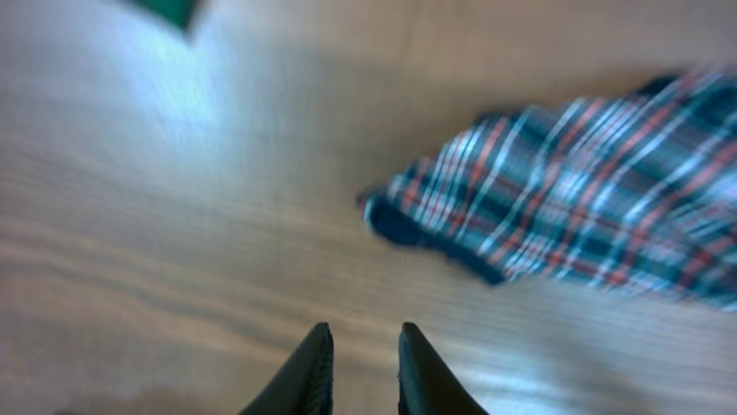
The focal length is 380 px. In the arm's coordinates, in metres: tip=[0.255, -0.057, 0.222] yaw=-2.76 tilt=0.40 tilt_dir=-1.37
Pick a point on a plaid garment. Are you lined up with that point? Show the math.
Plaid garment: pixel (579, 191)
Where the gripper would land: (346, 230)
Offset right in the image ≈ 0.203 m
Offset up in the image ≈ 0.036 m
Image right, in the arm's axes = (cos(yaw), sin(yaw)) = (cos(-2.76), sin(-2.76)) = (-0.928, -0.372)
Image up, in the arm's axes = (-sin(yaw), cos(yaw)) = (0.372, -0.928)
Move = offset right × image right + offset up × image up = 0.203 × (-0.928, -0.372) + 0.036 × (0.372, -0.928) = (-0.175, -0.109) m
Target = tip + move = (0.255, -0.057) + (-0.175, -0.109) = (0.080, -0.166) m
Distance to move = √((-0.175)² + (-0.109)²) = 0.206 m
Lined up (within 0.02 m)? 0.206 ≥ 0.02, so no
